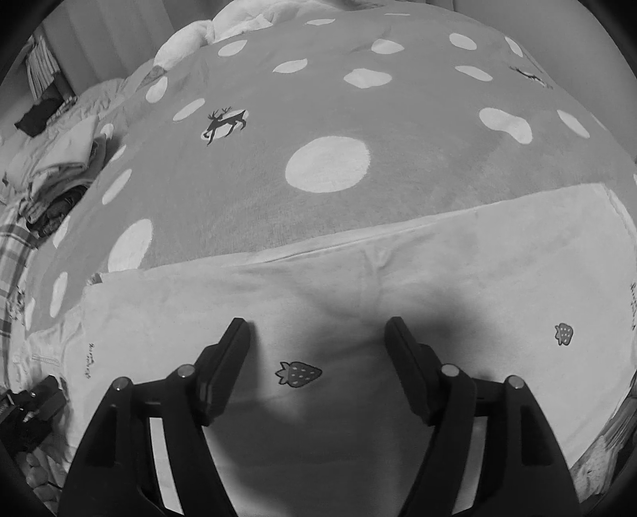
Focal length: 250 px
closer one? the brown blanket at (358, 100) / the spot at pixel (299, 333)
the spot at pixel (299, 333)

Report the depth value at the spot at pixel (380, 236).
13.3 centimeters

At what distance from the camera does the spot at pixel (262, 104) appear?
26.2 centimeters

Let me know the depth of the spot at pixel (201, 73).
35.1 centimeters

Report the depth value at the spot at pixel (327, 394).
9.8 centimeters

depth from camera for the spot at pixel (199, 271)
14.4 centimeters

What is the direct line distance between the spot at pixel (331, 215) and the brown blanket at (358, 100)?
16.6 centimeters

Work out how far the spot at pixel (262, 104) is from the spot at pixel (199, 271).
23.8 centimeters

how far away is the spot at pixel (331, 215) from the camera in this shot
14.8 centimeters

